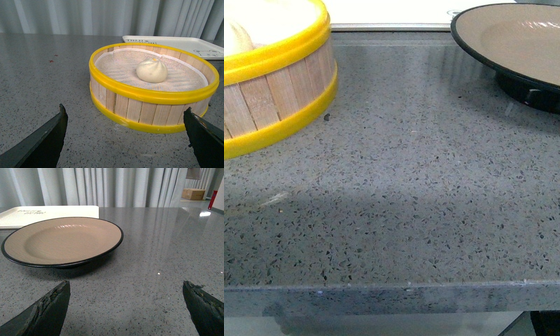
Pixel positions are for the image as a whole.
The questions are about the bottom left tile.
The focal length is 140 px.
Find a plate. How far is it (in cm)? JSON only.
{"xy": [62, 239], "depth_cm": 32.0}
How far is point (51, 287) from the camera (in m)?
0.216
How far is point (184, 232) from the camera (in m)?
0.426
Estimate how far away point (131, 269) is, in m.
0.259
